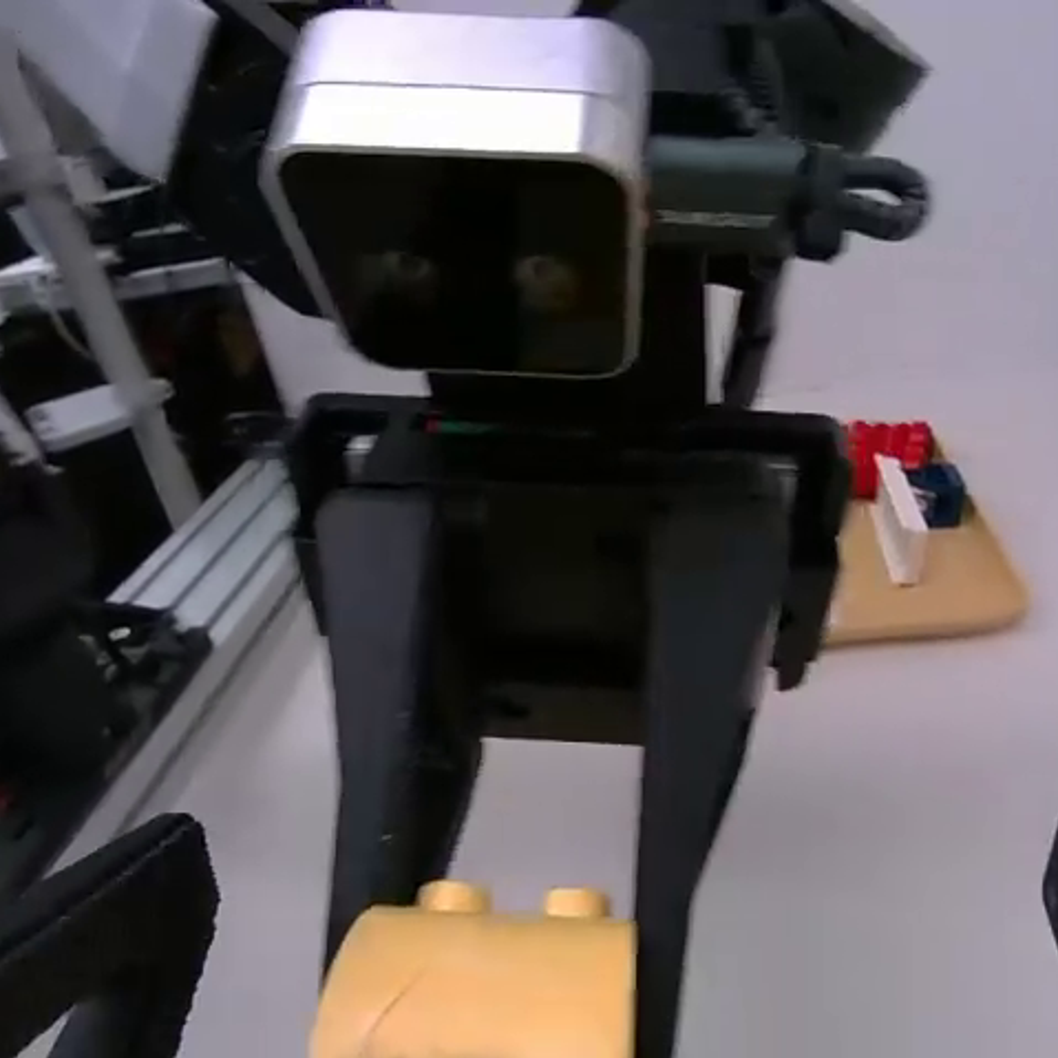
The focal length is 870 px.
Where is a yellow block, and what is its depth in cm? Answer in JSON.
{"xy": [438, 981], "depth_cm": 8.8}
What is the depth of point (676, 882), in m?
0.110
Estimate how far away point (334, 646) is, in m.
0.124
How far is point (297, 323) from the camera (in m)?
0.831
